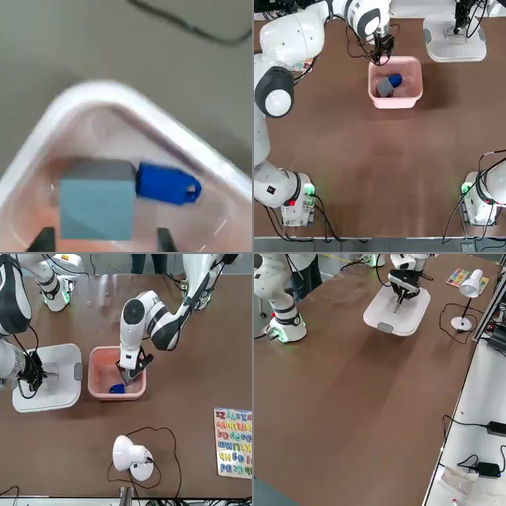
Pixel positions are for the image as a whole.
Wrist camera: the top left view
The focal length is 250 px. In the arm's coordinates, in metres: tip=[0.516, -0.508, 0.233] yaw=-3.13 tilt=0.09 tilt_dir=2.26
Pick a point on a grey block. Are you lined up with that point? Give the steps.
Grey block: pixel (97, 199)
Spot straight below the gripper: (108, 180)
Offset right in the image ≈ -0.013 m
Offset up in the image ≈ -0.021 m
Image right, in the arm's axes = (cos(yaw), sin(yaw)) = (cos(-3.13), sin(-3.13)) = (-1.000, -0.012)
Image up, in the arm's axes = (-sin(yaw), cos(yaw)) = (0.012, -1.000)
Move = offset right × image right + offset up × image up = -0.013 × (-1.000, -0.012) + (-0.021) × (0.012, -1.000) = (0.013, 0.021) m
New position = tip + move = (0.516, -0.508) + (0.013, 0.021) = (0.529, -0.487) m
Distance to move = √(0.013² + 0.021²) = 0.025 m
Lined up (within 0.02 m)? 0.025 ≥ 0.02, so no
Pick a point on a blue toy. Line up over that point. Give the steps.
Blue toy: pixel (169, 185)
Spot straight below the gripper: (108, 180)
Offset right in the image ≈ 0.083 m
Offset up in the image ≈ -0.025 m
Image right, in the arm's axes = (cos(yaw), sin(yaw)) = (cos(-3.13), sin(-3.13)) = (-1.000, -0.012)
Image up, in the arm's axes = (-sin(yaw), cos(yaw)) = (0.012, -1.000)
Move = offset right × image right + offset up × image up = 0.083 × (-1.000, -0.012) + (-0.025) × (0.012, -1.000) = (-0.083, 0.024) m
New position = tip + move = (0.516, -0.508) + (-0.083, 0.024) = (0.433, -0.484) m
Distance to move = √((-0.083)² + 0.024²) = 0.086 m
Already lined up (within 0.02 m)? 0.086 ≥ 0.02, so no
